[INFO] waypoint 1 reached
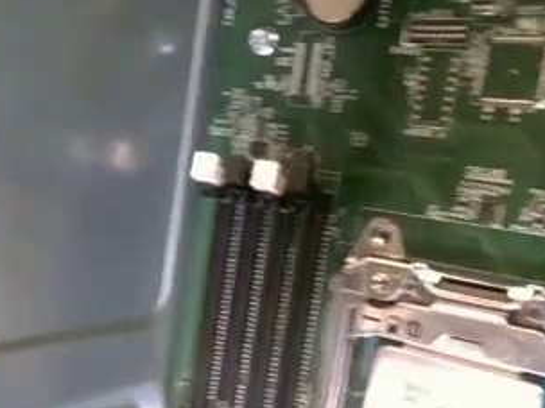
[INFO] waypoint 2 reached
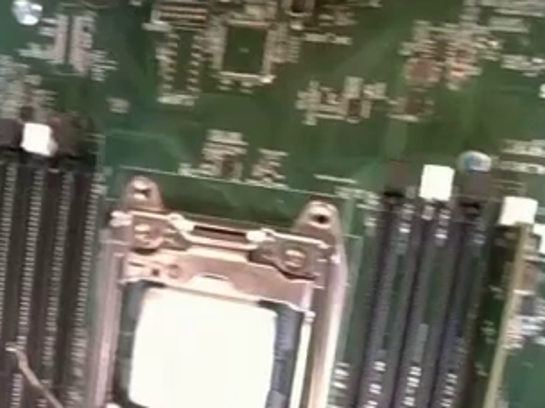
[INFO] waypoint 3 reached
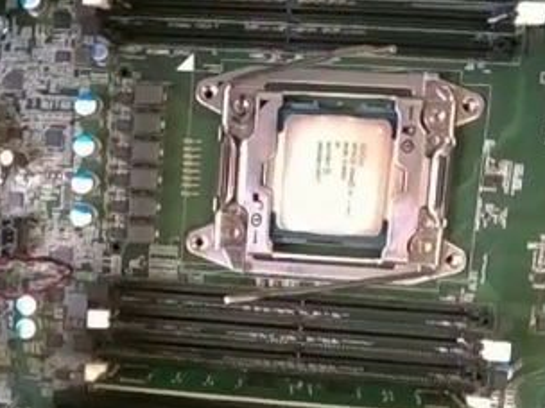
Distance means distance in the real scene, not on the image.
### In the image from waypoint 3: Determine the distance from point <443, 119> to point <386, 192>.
3.2 cm.

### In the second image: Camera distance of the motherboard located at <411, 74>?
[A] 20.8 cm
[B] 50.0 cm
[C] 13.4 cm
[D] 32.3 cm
[A] 20.8 cm

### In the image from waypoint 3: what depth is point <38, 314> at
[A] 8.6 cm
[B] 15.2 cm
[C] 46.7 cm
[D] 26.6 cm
[D] 26.6 cm

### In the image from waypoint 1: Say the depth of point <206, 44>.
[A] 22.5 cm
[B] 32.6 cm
[A] 22.5 cm

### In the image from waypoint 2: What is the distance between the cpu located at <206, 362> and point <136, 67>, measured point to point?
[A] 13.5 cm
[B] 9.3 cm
[B] 9.3 cm

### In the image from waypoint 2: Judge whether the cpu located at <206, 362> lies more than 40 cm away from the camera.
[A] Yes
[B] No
[B] No

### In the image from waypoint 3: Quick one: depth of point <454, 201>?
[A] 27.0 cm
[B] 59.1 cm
[A] 27.0 cm

